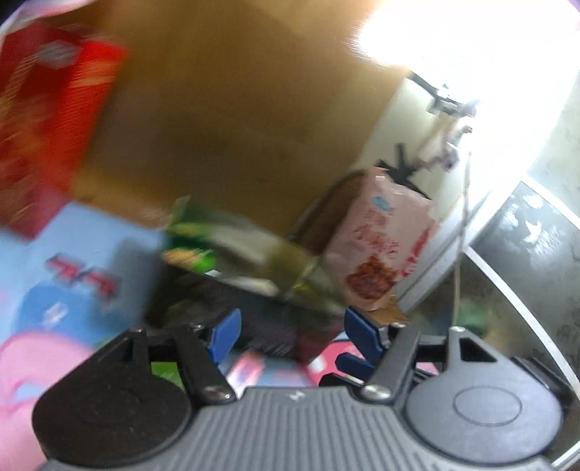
Tell me the distance from the viewpoint to the spot at pixel (199,387). 5.9 cm
What is the depth separation between the spot at pixel (273,347) and the spot at pixel (402,307), the farther of the two? 46.2 cm
Which of the spot at pixel (256,358) and the spot at pixel (266,103) is the camera farther from? the spot at pixel (266,103)
In the actual world, the spot at pixel (256,358) is how far from the spot at pixel (266,103)? 28.5 cm
how much further is the spot at pixel (92,106) than the spot at pixel (400,347) from the cam 10.5 cm
